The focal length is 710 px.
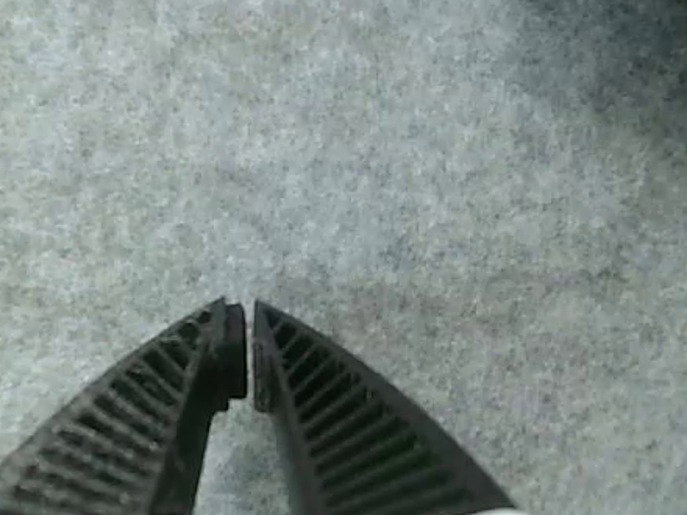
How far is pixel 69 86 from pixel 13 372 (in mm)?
54

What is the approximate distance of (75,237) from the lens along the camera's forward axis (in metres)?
0.130

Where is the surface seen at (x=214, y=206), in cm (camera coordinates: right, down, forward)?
(-2.5, -1.0, 13.3)

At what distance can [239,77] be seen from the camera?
134 millimetres

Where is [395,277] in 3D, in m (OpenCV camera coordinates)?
(0.010, 0.004, 0.138)

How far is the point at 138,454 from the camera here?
0.091 metres

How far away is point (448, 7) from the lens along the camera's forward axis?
14.1cm

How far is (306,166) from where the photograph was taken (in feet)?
0.446

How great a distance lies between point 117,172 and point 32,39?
0.030 meters

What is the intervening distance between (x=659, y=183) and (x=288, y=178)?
0.074m

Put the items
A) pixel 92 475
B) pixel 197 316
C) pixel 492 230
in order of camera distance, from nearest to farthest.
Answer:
pixel 92 475 → pixel 197 316 → pixel 492 230

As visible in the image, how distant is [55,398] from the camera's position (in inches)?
5.08

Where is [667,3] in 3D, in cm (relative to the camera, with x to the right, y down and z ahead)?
(6.6, -5.2, 14.8)

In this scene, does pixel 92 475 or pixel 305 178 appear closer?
pixel 92 475

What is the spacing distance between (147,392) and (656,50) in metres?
0.119

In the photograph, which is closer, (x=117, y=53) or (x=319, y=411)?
(x=319, y=411)

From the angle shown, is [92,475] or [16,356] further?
[16,356]

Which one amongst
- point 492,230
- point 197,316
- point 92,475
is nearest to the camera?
point 92,475

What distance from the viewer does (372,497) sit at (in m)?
0.088

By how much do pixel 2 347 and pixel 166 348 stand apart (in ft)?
0.125

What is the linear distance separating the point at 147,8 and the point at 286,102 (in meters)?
0.032

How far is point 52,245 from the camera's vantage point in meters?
0.129

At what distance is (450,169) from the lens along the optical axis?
14.0 cm
